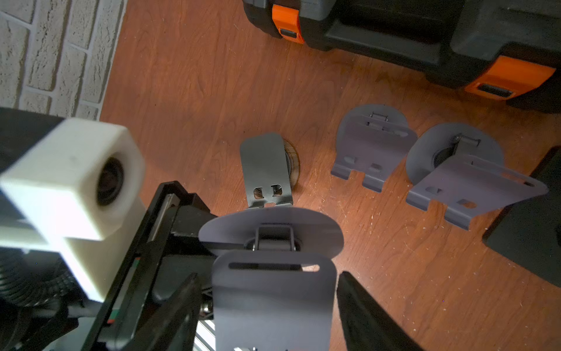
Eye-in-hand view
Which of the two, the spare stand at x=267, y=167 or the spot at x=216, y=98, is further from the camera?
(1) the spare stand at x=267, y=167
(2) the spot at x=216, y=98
2
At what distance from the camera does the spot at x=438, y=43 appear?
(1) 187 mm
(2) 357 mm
1
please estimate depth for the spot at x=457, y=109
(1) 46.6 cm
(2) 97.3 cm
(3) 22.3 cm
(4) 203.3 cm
3
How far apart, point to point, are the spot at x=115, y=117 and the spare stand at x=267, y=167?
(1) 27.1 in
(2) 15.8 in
2
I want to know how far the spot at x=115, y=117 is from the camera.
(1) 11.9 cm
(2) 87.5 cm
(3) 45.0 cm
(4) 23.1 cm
3
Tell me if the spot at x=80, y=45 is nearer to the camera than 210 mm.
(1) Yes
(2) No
2
